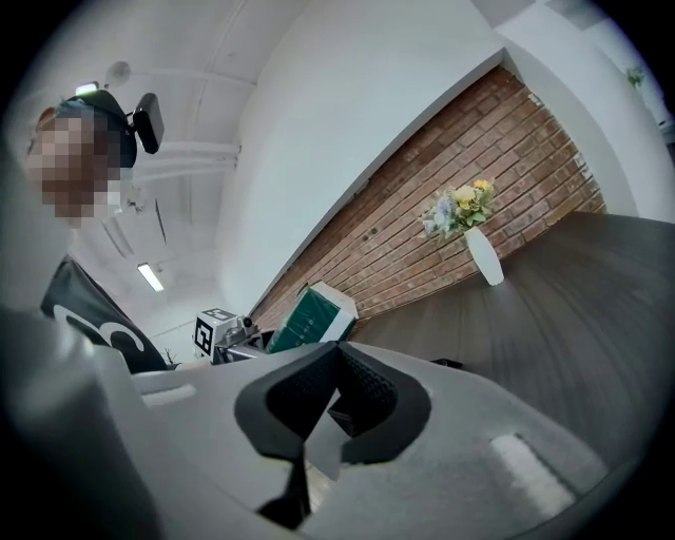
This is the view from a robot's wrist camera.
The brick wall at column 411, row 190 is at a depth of 64.8 centimeters.
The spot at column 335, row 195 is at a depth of 76.1 centimeters.
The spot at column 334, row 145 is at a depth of 67.7 centimeters.
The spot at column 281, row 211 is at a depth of 107.4 centimeters.
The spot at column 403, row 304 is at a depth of 83.1 centimeters.
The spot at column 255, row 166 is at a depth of 114.6 centimeters.
